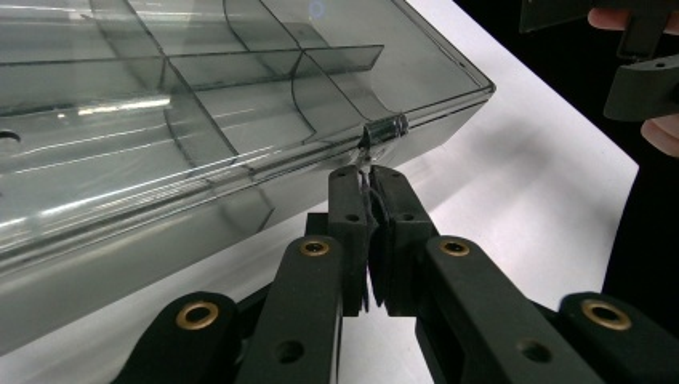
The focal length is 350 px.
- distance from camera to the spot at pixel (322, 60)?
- About 16.6 cm.
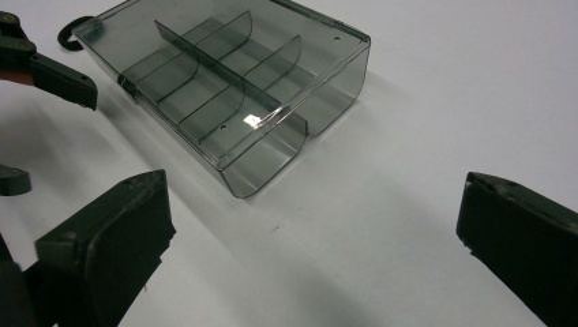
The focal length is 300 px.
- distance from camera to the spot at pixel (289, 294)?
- About 15.3 cm.
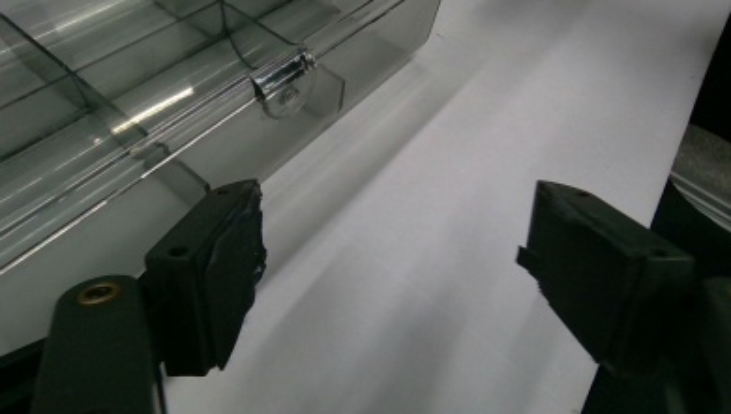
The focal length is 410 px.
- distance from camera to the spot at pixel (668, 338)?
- About 7.0 cm.
